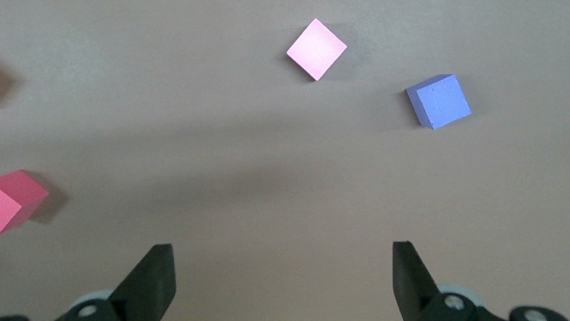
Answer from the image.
**Question:** What depth does the camera see the purple cube located at (438, 100) at? [millimeters]
**Answer:** About 517mm

**Question:** Is the purple cube located at (438, 100) rightward of where the gripper currently is? (Y/N)
**Answer:** Y

**Question:** How far vertically does the purple cube located at (438, 100) sit from the gripper's forward line, in the gripper's own frame? [millimeters]
**Answer:** Up 35mm

